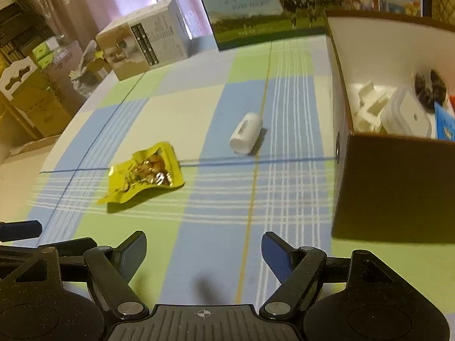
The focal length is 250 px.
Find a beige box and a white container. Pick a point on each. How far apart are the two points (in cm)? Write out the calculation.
Beige box: pixel (151, 38), depth ≈ 47.9 cm
White container: pixel (242, 141), depth ≈ 27.2 cm
Gap across the image ≈ 30.5 cm
Depth gap = 47.9 − 27.2 = 20.7 cm
Distance = √(gap across the image² + depth gap²) = √(30.5² + 20.7²) = 36.9 cm
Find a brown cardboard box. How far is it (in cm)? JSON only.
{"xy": [401, 188], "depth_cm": 11.8}
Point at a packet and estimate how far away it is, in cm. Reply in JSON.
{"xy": [154, 167], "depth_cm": 30.3}
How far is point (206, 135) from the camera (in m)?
0.33
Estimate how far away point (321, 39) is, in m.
0.42
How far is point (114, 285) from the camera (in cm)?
6.7
